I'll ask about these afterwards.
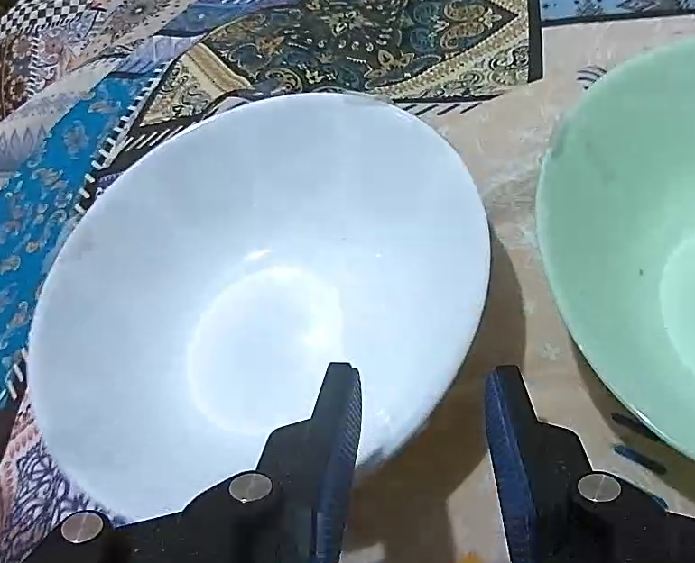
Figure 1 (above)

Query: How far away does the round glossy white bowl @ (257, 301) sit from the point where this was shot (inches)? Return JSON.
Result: {"estimate_in": 7.6}
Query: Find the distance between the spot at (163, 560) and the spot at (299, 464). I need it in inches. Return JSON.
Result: {"estimate_in": 1.1}
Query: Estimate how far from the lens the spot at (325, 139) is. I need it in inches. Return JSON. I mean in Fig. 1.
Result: {"estimate_in": 7.0}
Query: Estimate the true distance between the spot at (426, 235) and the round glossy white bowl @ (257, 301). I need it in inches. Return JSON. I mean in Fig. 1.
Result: {"estimate_in": 2.7}
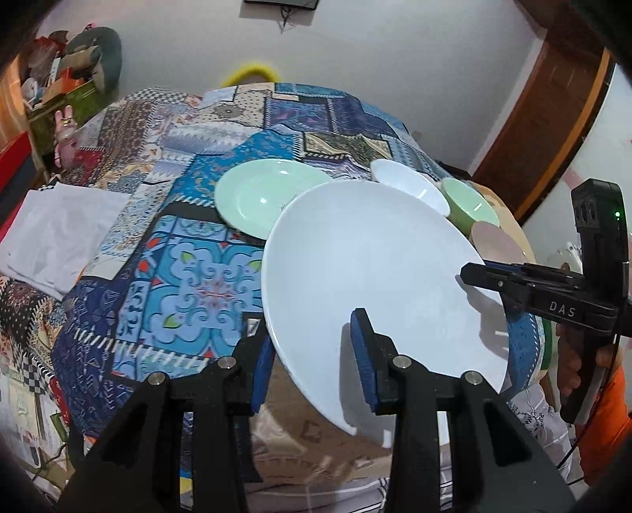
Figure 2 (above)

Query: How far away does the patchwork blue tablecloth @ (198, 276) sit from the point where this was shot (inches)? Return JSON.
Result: {"estimate_in": 8.6}
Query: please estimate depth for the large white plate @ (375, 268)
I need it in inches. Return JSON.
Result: {"estimate_in": 6.2}
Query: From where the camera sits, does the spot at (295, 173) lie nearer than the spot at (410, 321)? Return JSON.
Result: {"estimate": false}
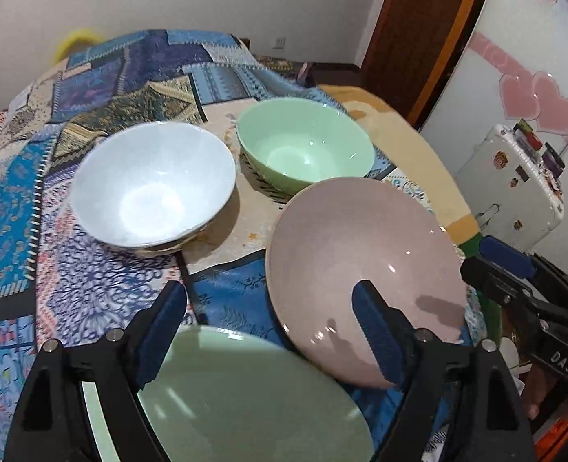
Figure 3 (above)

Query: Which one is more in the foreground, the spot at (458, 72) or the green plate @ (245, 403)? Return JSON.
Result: {"estimate": "green plate @ (245, 403)"}
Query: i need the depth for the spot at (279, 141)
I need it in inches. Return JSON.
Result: {"estimate_in": 10.9}
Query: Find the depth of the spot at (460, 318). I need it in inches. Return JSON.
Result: {"estimate_in": 5.5}
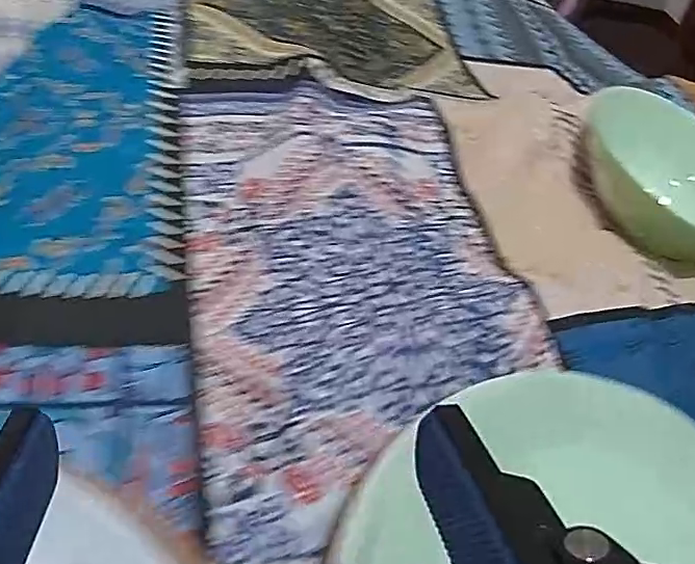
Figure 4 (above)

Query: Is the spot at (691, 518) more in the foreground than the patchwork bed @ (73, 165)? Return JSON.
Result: {"estimate": true}
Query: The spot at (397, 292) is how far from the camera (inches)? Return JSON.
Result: {"estimate_in": 11.0}
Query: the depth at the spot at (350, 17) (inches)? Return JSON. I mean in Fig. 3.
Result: {"estimate_in": 53.3}
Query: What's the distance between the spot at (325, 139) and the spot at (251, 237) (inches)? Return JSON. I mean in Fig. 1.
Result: {"estimate_in": 1.8}
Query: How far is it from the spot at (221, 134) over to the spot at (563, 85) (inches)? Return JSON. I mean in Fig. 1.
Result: {"estimate_in": 5.1}
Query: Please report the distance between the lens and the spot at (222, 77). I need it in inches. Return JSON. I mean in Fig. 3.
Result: {"estimate_in": 14.9}
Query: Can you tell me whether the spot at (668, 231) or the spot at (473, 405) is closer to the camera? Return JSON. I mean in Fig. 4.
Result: {"estimate": "spot at (473, 405)"}
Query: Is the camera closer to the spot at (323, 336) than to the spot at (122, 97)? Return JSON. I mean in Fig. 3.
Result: {"estimate": true}
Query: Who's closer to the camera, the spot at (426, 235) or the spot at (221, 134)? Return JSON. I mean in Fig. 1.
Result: {"estimate": "spot at (426, 235)"}
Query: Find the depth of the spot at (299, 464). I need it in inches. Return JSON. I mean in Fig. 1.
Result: {"estimate_in": 3.5}
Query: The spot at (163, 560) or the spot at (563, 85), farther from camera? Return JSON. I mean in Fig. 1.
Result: {"estimate": "spot at (563, 85)"}
